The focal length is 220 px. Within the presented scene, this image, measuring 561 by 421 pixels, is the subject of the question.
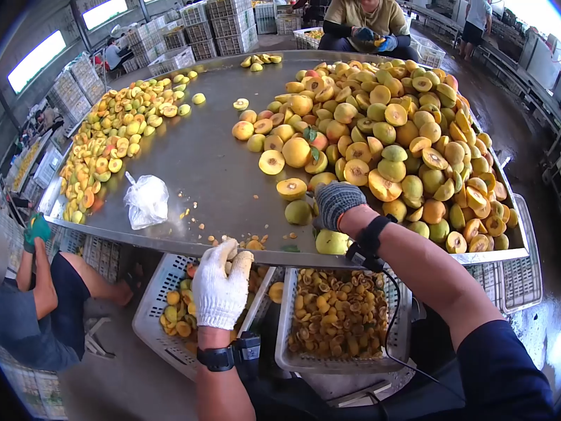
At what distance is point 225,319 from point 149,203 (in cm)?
37.2

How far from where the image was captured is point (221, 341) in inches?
9.73

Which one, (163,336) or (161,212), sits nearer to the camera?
(161,212)

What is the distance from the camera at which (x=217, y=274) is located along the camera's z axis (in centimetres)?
28.4

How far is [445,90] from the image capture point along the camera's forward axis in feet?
1.204

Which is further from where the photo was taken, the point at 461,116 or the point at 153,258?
the point at 153,258

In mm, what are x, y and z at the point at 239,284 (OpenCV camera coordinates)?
(-59, 102, 287)

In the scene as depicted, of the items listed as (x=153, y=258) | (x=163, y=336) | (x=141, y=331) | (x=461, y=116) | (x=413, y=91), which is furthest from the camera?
(x=153, y=258)

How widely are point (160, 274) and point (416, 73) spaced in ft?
3.249

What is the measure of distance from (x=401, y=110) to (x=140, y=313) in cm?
95.0

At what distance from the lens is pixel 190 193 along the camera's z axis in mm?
555

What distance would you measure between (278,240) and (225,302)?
22.3 centimetres

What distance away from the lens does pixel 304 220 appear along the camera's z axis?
471 millimetres

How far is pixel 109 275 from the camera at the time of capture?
0.838 metres

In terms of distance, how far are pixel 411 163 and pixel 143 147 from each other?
0.949 m

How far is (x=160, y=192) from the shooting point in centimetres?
52.4

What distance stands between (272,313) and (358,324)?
0.998 ft

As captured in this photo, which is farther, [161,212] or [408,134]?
[161,212]

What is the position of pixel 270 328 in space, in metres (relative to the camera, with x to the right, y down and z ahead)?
(-0.041, 0.424, 0.696)

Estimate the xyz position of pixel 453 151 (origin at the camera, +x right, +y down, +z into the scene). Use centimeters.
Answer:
(39.2, -13.8, 36.1)

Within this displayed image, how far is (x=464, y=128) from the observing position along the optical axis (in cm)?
37.6

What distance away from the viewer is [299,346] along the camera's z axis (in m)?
0.593

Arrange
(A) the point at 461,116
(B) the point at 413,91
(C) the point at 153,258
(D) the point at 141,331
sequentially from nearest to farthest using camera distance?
(A) the point at 461,116, (B) the point at 413,91, (D) the point at 141,331, (C) the point at 153,258
